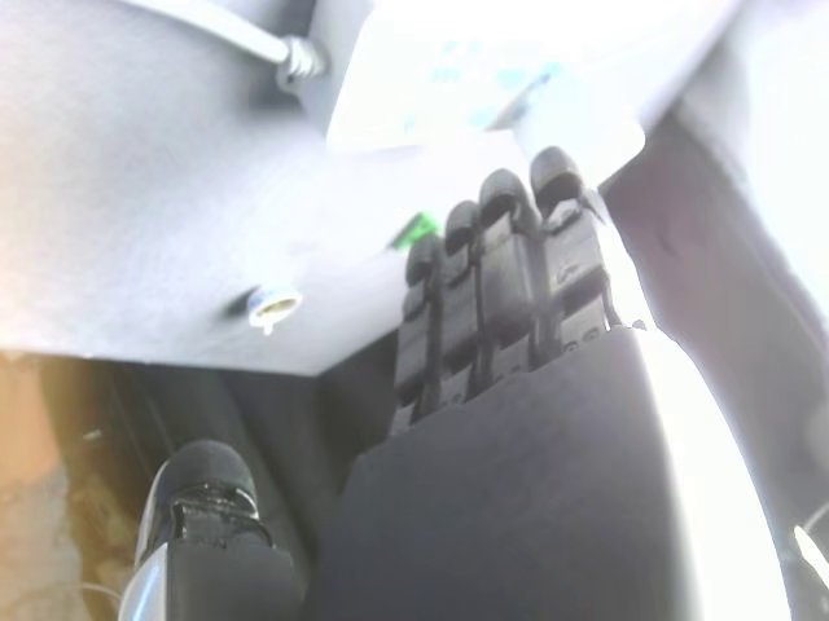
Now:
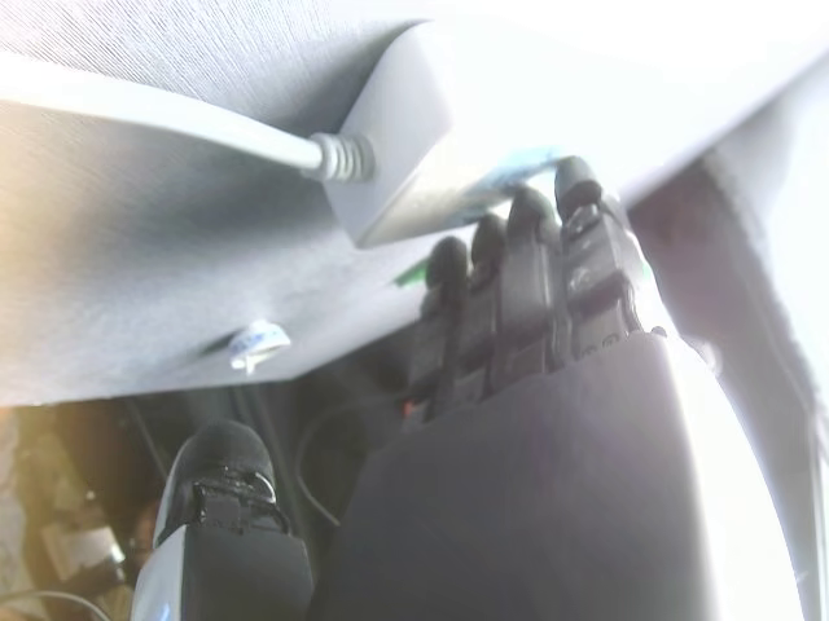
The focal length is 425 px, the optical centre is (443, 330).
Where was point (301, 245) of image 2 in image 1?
[294, 181]
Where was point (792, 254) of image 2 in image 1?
[775, 191]
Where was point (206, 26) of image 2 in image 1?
out of view
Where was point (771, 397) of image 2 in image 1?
[780, 339]
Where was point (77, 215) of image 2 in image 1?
[118, 122]
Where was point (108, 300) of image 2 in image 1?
[142, 226]
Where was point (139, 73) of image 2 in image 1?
out of view
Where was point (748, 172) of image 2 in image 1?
[718, 118]
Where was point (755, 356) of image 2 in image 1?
[758, 300]
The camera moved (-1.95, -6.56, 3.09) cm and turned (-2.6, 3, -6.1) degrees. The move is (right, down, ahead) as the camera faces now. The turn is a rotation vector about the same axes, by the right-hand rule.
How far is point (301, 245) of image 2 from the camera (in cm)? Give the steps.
Match in image 1: (294, 181)
Lens distortion: small
Without the rotation = (294, 181) rotated by (2.6, -3, 6.1) degrees = (284, 139)
Shift in y = 139 - 245 = -106 px
Pixels from centre = 139 - 330 = -191 px
Depth = (focal length · move down - pixels from centre · move ahead) / shift = (425 · (-6.56) - (-191) · 3.09) / (-106) = (-2788 - (-590.19)) / (-106) = -2197.81 / (-106) = 20.7 cm
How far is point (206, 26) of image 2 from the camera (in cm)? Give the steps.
Match in image 1: out of view, so can't triangulate
Estimated depth ≈ 8.0 cm
